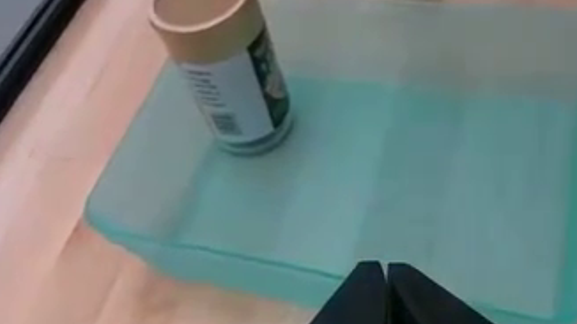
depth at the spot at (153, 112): 13.8 inches
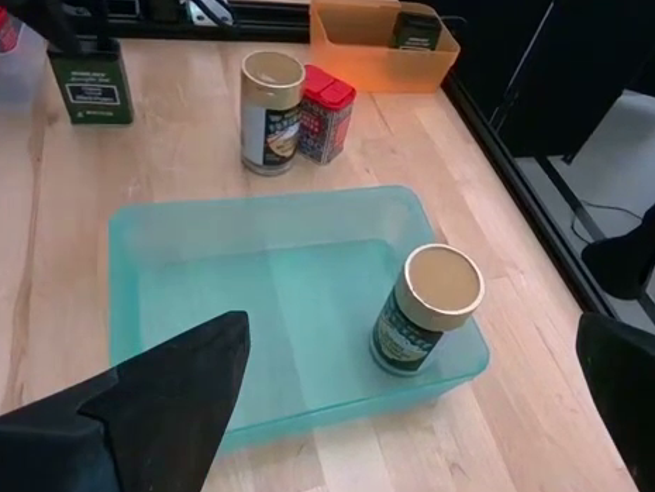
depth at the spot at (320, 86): 18.2 inches
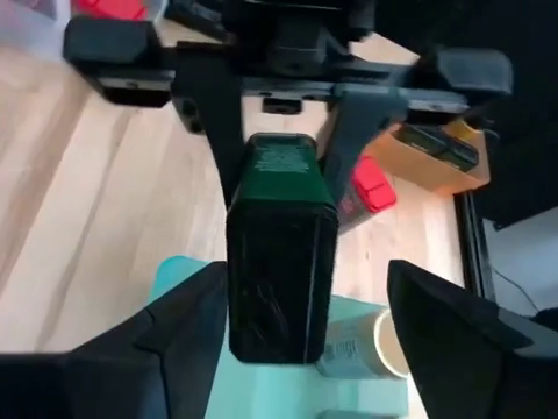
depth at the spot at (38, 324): 12.2 inches
